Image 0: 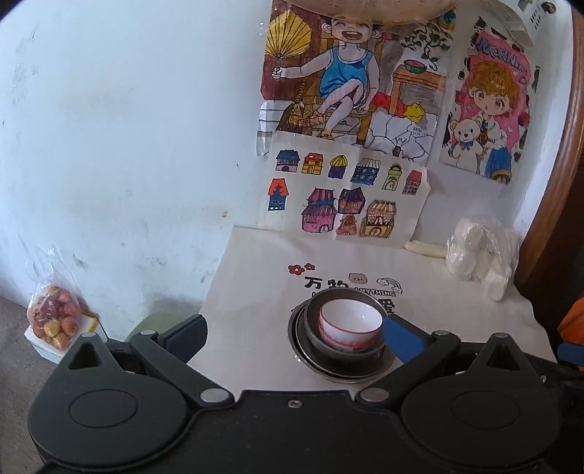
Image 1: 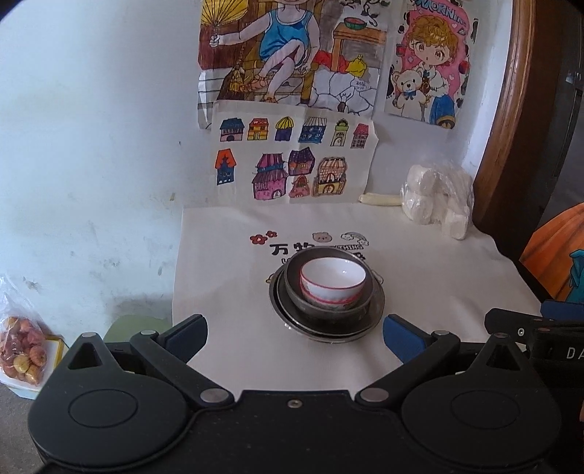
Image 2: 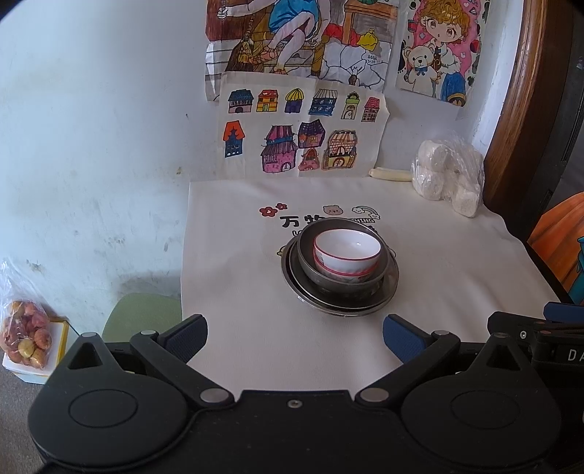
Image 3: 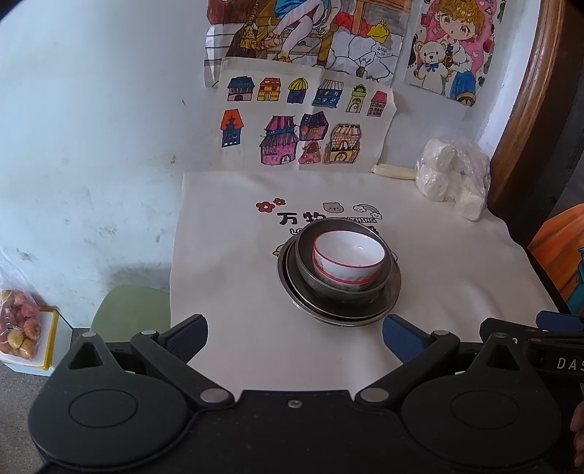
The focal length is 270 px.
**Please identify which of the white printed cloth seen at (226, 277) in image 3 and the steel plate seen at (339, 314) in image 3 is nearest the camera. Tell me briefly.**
I'd say the steel plate.

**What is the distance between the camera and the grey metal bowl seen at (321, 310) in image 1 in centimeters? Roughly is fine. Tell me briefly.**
Its depth is about 33 cm.

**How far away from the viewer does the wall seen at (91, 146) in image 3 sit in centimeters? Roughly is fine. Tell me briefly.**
About 41 cm.

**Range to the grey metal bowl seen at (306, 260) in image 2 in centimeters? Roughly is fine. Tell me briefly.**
34 cm or so.

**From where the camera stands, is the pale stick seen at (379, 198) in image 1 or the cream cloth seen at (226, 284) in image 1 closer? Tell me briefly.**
The nearer one is the cream cloth.

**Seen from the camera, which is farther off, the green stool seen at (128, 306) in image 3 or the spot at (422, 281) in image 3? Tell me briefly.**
Farther: the green stool seen at (128, 306) in image 3

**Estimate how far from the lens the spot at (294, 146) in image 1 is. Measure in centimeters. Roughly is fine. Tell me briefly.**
Maybe 55 cm.

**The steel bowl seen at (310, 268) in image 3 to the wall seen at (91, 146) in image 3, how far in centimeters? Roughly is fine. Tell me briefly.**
That's roughly 49 cm.

